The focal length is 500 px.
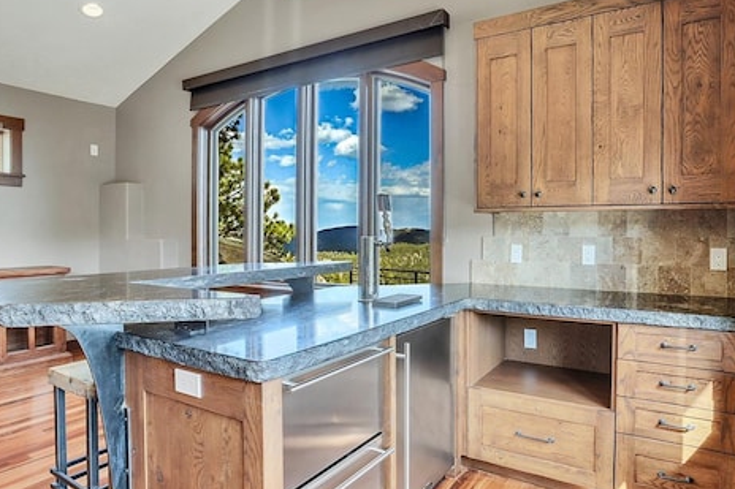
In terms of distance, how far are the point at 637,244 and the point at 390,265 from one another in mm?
1627

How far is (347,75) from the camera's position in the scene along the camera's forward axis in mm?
3661

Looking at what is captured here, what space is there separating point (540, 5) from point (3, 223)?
4.91 metres

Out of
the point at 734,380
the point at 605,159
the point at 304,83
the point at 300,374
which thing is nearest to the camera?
the point at 300,374

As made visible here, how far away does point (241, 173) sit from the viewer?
4569mm

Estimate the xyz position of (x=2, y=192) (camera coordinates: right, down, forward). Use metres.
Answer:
(-3.40, -0.49, 4.70)

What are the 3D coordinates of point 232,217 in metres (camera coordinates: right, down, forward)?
(-1.25, -0.25, 4.65)

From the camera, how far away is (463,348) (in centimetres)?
247

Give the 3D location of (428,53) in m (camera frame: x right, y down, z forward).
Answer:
(0.39, -1.23, 3.22)

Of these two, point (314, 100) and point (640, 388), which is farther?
point (314, 100)

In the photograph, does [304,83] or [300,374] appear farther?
[304,83]

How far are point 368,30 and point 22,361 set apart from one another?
4.06 m

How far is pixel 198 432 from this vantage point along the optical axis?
1458 millimetres

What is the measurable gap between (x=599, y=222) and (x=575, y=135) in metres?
0.55

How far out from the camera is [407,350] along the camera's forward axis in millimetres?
1971

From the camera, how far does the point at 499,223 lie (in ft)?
9.90

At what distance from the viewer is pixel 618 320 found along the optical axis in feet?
6.99

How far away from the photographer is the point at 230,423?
138 centimetres

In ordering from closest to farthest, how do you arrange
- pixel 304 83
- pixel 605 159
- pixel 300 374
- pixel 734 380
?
1. pixel 300 374
2. pixel 734 380
3. pixel 605 159
4. pixel 304 83

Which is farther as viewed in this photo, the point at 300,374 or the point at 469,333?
the point at 469,333

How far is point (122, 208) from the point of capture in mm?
5136

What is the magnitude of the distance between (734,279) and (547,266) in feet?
2.83

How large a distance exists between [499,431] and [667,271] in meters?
1.18
